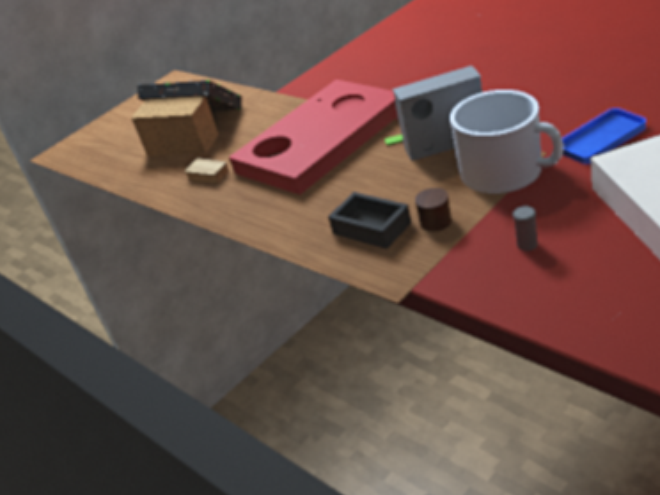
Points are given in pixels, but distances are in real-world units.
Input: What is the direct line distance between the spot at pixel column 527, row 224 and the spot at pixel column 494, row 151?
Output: 107 mm.
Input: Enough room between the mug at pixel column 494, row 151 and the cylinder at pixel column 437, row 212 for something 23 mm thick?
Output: Yes.
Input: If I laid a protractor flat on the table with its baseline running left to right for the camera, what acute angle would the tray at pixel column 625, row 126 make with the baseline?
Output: 34°.
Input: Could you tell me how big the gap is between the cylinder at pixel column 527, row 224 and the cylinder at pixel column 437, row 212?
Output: 78 mm.
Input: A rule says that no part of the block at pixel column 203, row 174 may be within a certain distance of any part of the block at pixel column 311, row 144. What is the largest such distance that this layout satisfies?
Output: 8 mm.
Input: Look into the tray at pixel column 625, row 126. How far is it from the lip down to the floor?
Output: 8 mm.
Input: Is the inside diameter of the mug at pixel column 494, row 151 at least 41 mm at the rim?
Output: Yes.
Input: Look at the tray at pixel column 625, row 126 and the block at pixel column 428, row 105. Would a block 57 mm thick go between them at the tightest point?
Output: Yes.
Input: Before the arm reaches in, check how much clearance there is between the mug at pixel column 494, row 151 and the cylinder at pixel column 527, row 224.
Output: 83 mm.
